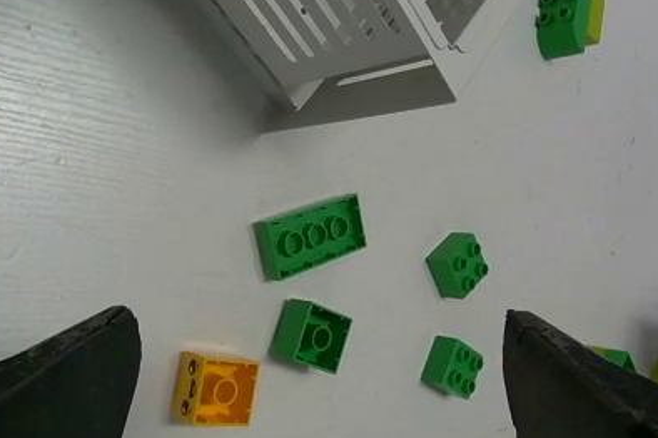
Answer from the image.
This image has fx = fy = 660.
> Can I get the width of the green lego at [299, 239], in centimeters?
3.4
